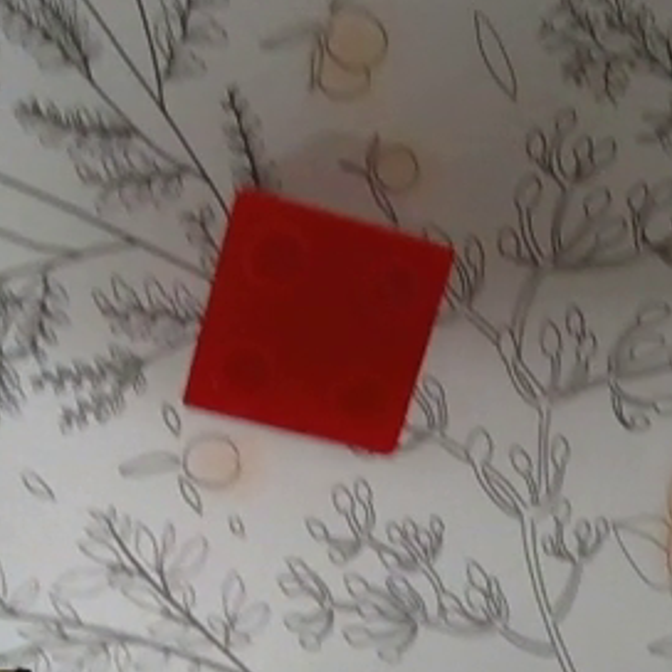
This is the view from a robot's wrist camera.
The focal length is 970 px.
Wider than 0.01 m? I mean the red block near 324,307. -> Yes.
How far is the red block near 324,307 from me, looking through this camera? Round it. -> About 0.13 m.
